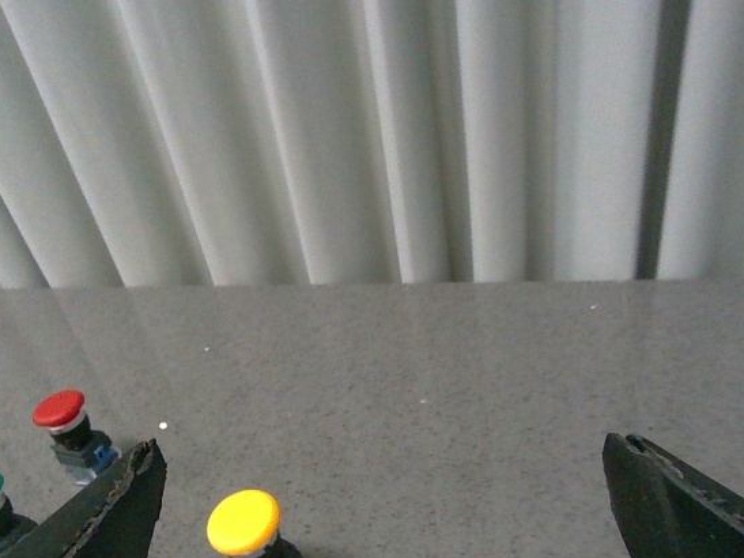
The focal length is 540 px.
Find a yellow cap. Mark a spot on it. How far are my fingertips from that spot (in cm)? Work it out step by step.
Where the fingertips would meet: at (363, 454), depth: about 10.0 cm
Yellow cap: at (244, 523), depth: about 27.2 cm
Ahead = object depth - fingertip depth = 27.2 - 10.0 = 17.2 cm
Right of the fingertips: about -4.7 cm
Down from the fingertips: about 7.3 cm
Distance = sqrt(ahead^2 + right^2 + down^2) = sqrt(17.2^2 + (-4.7)^2 + 7.3^2) = 19.3 cm
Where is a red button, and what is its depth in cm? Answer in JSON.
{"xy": [59, 407], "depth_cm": 40.5}
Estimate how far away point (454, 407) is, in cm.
42.4
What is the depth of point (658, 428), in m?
0.367
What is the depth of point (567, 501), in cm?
33.3
